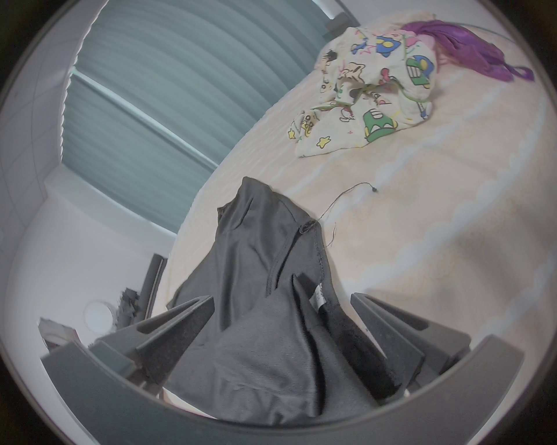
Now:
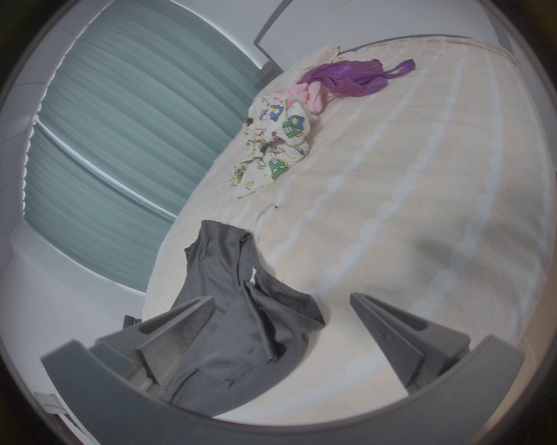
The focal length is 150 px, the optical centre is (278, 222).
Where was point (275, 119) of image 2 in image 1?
[385, 54]
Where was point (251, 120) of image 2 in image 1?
[334, 54]
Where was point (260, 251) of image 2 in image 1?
[332, 260]
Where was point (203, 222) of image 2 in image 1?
[244, 179]
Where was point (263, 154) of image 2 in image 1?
[353, 100]
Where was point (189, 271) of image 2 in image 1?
[219, 237]
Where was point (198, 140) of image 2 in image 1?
[252, 88]
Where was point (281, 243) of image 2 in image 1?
[380, 263]
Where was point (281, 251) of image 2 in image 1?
[377, 279]
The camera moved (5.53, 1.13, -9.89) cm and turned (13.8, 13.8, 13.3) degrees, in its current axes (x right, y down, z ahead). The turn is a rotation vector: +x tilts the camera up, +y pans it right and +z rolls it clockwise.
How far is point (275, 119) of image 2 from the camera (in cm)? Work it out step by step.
Same point in image 1: (385, 54)
Lens distortion: too large to triangulate
Depth ~ 25.6 cm
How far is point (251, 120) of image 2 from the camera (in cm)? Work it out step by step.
Same point in image 1: (334, 54)
Lens distortion: too large to triangulate
Depth ~ 34.8 cm
